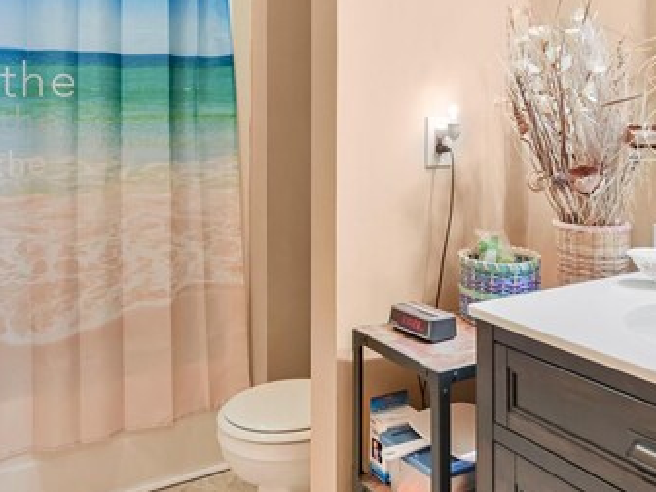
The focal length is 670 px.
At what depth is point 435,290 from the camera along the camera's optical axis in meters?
1.71

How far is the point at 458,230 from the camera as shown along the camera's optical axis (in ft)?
5.65

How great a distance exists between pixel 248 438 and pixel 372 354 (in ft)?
1.56

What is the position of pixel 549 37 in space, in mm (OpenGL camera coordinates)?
(504, 472, -1447)

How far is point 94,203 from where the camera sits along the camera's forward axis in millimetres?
2227

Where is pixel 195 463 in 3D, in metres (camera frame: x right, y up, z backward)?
(-0.47, -0.77, -2.53)

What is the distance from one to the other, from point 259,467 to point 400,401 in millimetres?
502

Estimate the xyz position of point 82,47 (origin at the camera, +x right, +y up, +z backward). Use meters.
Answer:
(-0.80, 0.65, -2.13)

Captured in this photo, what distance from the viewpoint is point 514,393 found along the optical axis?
1.15 m

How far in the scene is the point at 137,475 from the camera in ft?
7.98

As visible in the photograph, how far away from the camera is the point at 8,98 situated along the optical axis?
208cm

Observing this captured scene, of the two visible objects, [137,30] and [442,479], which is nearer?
[442,479]

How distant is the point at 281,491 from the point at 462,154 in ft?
3.54

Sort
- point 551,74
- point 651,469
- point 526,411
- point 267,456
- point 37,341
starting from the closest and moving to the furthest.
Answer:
point 651,469 → point 526,411 → point 551,74 → point 267,456 → point 37,341

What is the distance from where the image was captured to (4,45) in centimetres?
206

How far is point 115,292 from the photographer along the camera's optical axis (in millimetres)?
2297

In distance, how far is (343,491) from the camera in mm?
1653

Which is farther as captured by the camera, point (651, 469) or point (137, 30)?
point (137, 30)

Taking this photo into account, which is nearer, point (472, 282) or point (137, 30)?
point (472, 282)

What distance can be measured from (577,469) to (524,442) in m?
0.11

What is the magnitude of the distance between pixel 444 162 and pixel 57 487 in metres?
1.66

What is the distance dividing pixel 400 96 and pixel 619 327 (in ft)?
2.50

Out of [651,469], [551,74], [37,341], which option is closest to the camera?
[651,469]
